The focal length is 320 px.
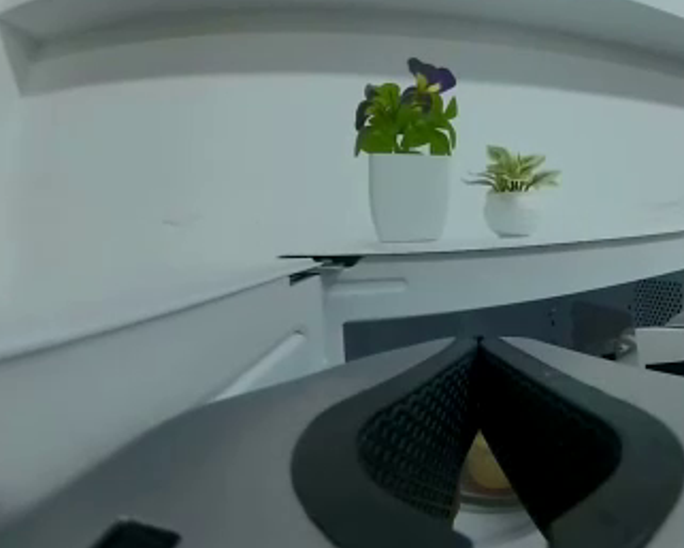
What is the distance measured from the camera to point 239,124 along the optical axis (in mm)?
593

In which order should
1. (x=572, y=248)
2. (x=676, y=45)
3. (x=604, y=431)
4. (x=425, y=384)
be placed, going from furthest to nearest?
(x=676, y=45) > (x=572, y=248) > (x=425, y=384) > (x=604, y=431)

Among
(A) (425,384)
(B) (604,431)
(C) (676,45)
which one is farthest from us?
(C) (676,45)

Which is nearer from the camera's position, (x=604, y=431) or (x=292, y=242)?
(x=604, y=431)

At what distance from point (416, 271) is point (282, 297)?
0.250 ft

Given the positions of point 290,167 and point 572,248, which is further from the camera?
point 290,167

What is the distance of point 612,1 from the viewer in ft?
1.015

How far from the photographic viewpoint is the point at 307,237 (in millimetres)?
594

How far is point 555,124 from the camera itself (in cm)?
49.6

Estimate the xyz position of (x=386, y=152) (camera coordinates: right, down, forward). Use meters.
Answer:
(0.032, -0.096, 0.248)

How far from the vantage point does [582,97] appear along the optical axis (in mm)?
474

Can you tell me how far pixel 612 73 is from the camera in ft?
1.474

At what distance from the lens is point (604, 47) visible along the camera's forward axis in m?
0.442

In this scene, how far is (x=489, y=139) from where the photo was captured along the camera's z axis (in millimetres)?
523

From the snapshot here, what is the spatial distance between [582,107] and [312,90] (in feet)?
1.879

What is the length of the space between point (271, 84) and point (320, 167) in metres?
0.195

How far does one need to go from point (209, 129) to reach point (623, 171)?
86.6 centimetres

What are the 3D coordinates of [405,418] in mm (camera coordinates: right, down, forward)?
(14, 37, 83)

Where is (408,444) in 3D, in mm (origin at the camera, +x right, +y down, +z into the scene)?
(14, 45, 84)

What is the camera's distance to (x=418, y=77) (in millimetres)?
233

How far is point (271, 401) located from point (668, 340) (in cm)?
14.4

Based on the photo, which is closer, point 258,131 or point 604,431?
point 604,431

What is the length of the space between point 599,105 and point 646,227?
1.008ft
